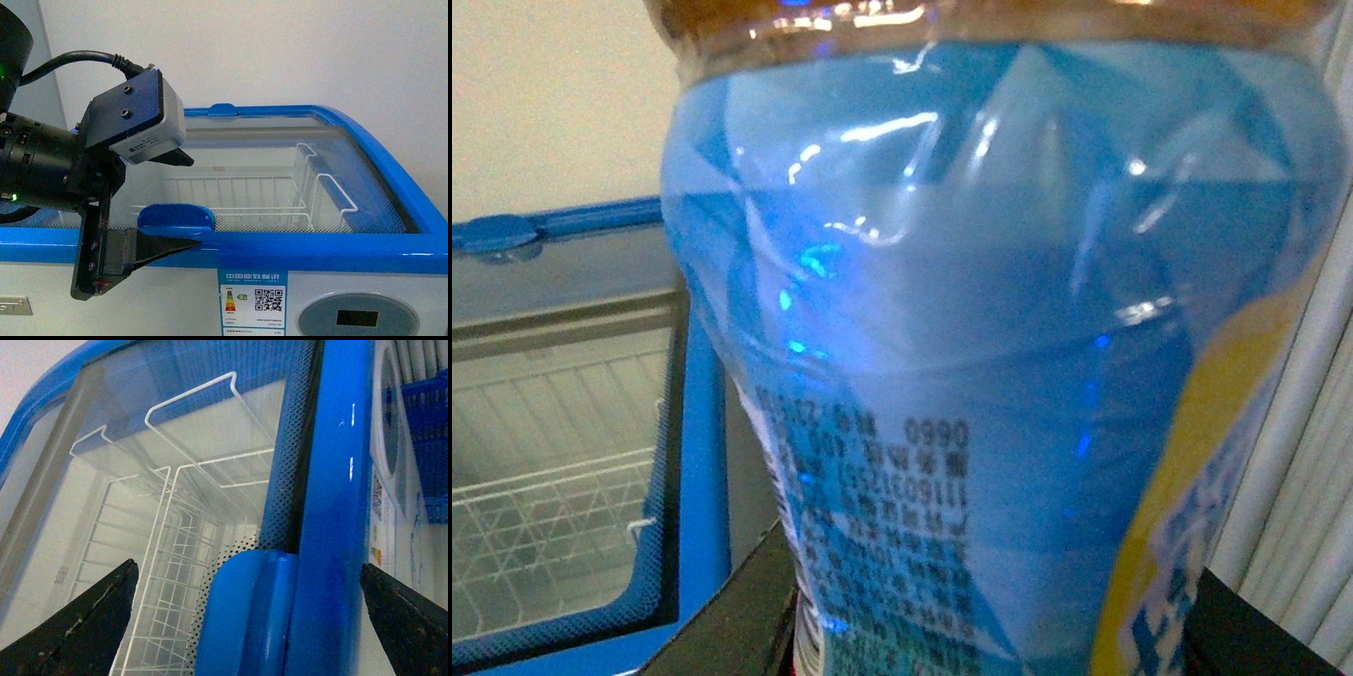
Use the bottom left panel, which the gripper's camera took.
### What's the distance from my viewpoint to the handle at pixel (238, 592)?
126 millimetres

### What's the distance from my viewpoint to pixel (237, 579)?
130 millimetres

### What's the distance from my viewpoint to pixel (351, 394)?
148 millimetres

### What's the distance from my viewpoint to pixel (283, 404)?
182 millimetres

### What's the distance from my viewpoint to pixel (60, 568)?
507 millimetres

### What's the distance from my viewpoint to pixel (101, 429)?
411 millimetres

